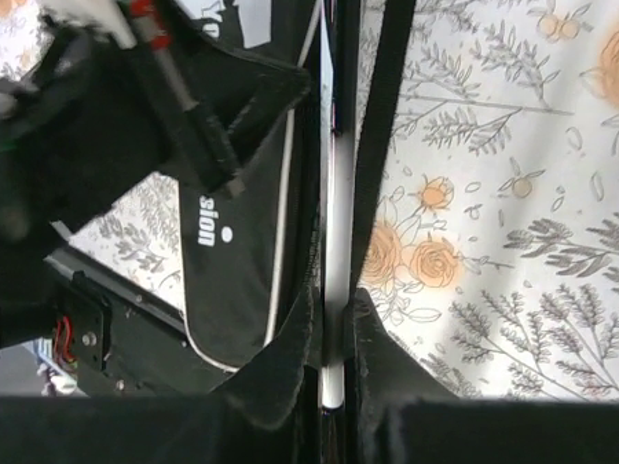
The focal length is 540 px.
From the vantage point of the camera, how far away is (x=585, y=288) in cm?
24.9

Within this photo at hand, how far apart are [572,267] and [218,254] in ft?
0.745

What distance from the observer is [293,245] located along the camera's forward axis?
34.3cm

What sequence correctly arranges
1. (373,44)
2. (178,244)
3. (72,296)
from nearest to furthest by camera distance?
(373,44), (178,244), (72,296)

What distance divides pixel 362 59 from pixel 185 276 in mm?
202

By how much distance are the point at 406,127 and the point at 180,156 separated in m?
0.128

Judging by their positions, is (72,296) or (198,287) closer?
(198,287)

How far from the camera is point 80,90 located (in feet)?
0.700

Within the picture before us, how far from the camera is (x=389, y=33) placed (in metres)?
0.294

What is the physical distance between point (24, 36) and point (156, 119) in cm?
42.8

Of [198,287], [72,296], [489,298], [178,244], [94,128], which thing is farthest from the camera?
[72,296]

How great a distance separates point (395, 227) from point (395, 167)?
35 mm

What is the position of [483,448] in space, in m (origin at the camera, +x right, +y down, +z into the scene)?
(0.010, 0.013, 0.031)

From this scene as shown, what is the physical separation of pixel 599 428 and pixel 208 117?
23.0cm

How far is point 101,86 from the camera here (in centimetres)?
21.6

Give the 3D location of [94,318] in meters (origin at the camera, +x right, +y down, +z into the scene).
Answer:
(-0.204, 0.082, 0.520)

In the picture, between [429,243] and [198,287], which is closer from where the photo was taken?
[429,243]

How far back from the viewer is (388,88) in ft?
0.986

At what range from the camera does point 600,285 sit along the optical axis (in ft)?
0.802

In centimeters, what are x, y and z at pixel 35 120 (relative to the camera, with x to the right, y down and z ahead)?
(-10.3, -4.2, 20.7)

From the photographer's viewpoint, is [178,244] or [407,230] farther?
[178,244]

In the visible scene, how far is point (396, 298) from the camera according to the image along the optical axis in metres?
0.316

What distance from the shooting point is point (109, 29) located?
0.203m
